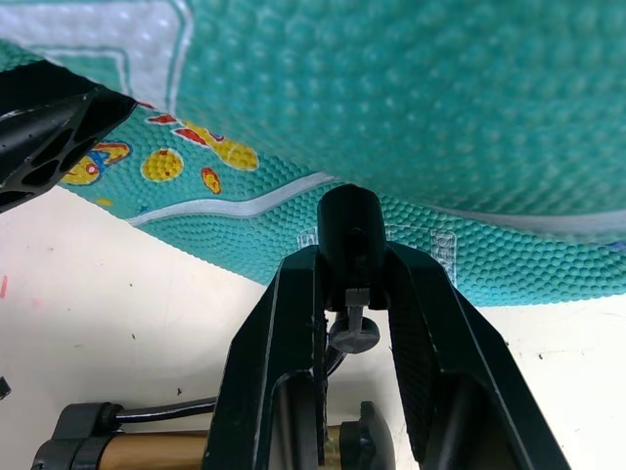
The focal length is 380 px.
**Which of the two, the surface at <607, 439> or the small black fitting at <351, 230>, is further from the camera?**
surface at <607, 439>

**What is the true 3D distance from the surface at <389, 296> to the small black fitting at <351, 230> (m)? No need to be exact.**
0.02

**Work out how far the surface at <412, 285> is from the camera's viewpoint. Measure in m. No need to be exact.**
0.08

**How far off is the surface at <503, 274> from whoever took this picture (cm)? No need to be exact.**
11

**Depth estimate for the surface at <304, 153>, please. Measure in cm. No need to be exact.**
6

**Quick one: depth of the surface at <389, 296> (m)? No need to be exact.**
0.10

